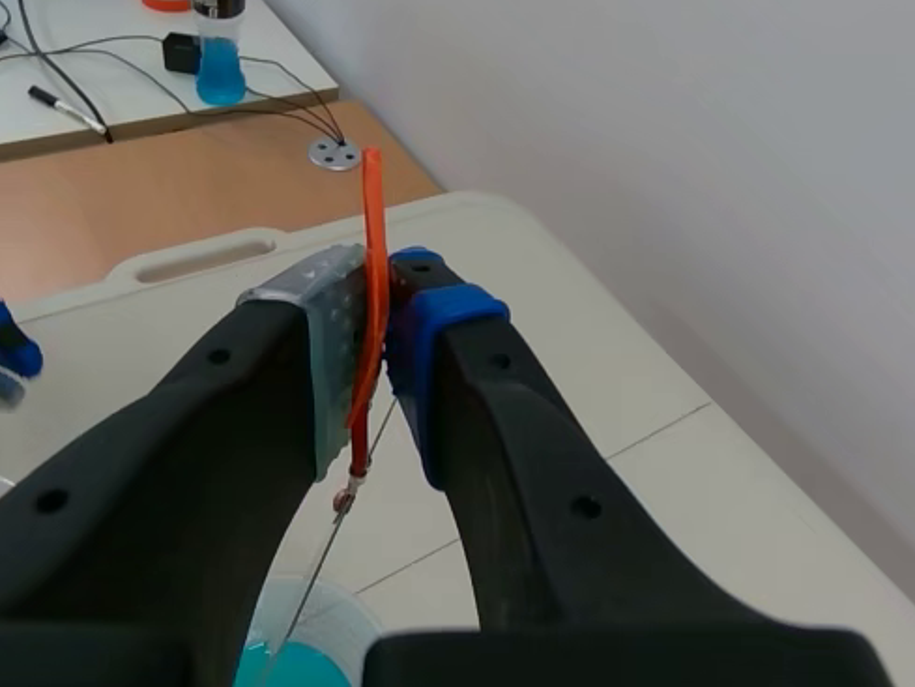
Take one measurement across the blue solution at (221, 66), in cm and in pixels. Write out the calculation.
Physical size ≈ 8.9 cm
Edges: (221, 38), (221, 103)
Size in the image = 103 - 38 = 65 px
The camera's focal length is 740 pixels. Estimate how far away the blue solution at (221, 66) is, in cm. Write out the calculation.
Depth = focal length · physical size / size in the image = 740 · 8.9 / 65 = 101.3 cm
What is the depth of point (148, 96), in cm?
100.7
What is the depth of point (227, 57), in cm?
100.7
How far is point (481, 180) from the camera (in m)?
0.924
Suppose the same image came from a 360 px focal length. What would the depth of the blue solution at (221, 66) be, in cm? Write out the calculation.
Depth = focal length · physical size / size in the image = 360 · 8.9 / 65 = 49.3 cm
